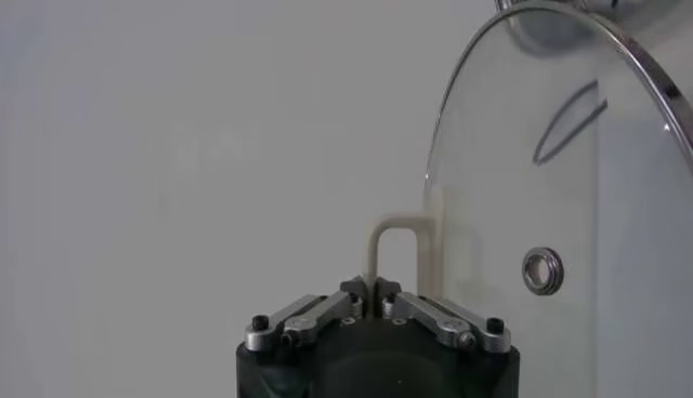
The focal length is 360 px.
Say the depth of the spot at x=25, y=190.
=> 52.7 centimetres
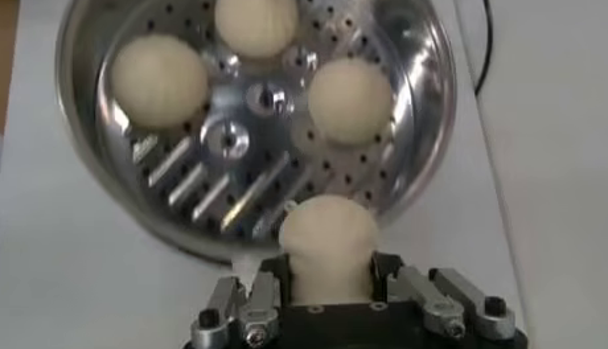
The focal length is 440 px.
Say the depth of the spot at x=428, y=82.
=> 36.4 centimetres
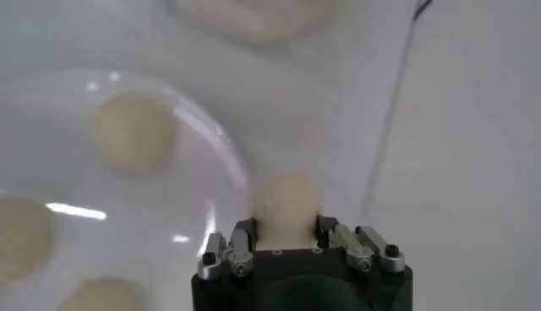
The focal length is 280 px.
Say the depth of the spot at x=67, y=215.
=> 29.2 centimetres
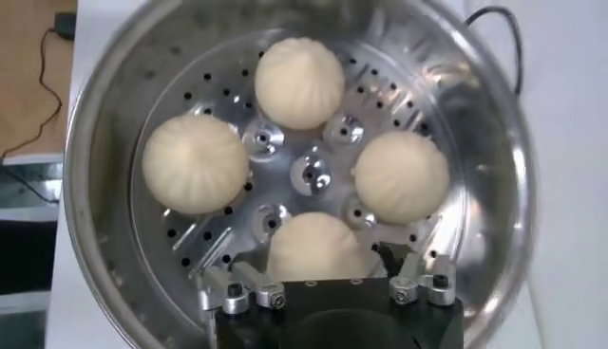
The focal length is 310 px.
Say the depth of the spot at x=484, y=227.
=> 23.8 centimetres
